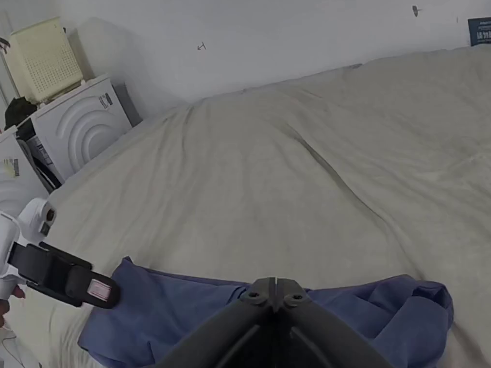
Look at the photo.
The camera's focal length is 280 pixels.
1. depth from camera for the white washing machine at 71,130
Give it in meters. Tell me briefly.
Estimated at 1.109 metres.
